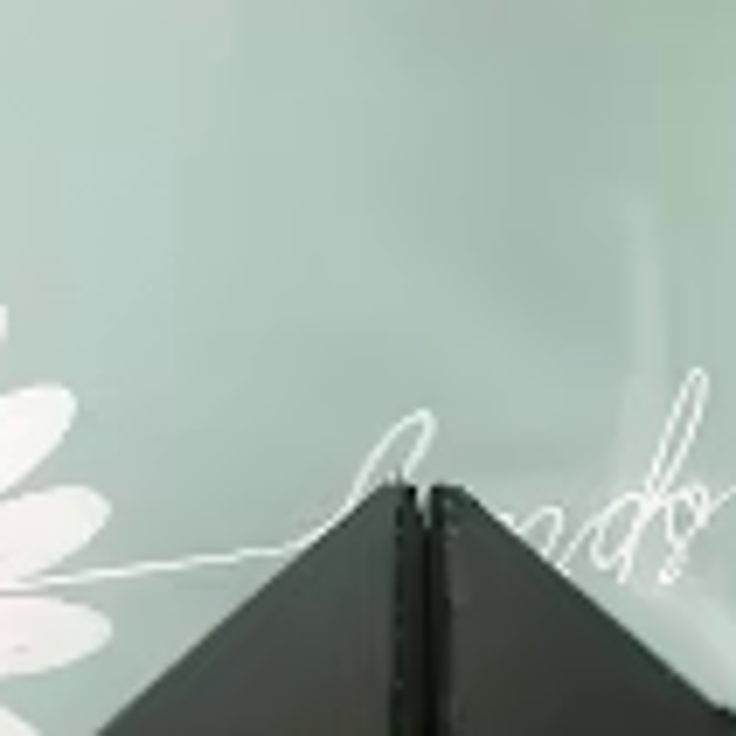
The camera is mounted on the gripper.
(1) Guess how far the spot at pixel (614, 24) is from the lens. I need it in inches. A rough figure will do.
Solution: Its depth is about 13in.
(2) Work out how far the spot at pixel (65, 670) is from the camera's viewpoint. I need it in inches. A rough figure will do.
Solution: It's about 11in away.
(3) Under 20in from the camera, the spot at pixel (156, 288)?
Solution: Yep.
